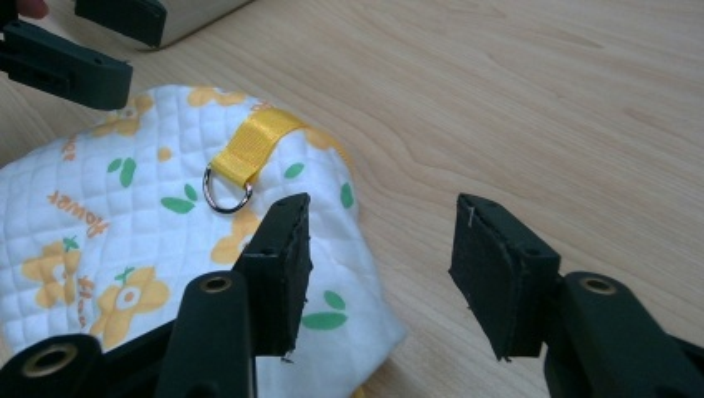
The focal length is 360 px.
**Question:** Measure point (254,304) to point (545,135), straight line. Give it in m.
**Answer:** ~0.194 m

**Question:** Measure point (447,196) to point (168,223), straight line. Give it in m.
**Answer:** ~0.130 m

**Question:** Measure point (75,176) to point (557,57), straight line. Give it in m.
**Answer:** ~0.285 m

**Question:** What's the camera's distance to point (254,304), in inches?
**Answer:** ~2.8 in

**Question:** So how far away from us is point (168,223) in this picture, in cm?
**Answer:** ~14.2 cm

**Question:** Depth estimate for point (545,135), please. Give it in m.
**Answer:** ~0.204 m

